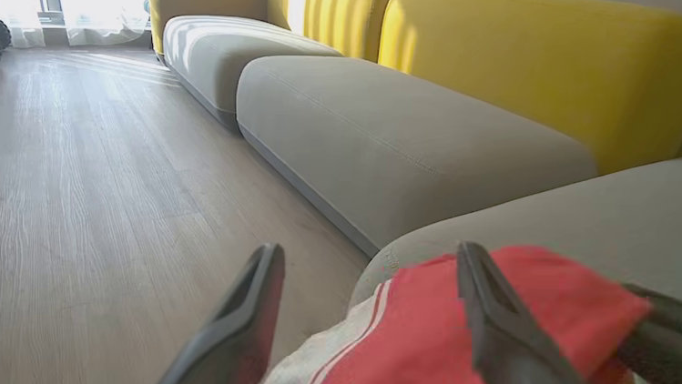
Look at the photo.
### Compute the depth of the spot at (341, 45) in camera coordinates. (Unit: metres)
About 2.11 m.

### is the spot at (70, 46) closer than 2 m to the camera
nope

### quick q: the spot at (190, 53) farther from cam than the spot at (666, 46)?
yep

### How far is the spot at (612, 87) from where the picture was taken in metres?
Depth: 1.06 m.

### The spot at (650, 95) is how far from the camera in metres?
The camera is 1.03 m from the spot at (650, 95).

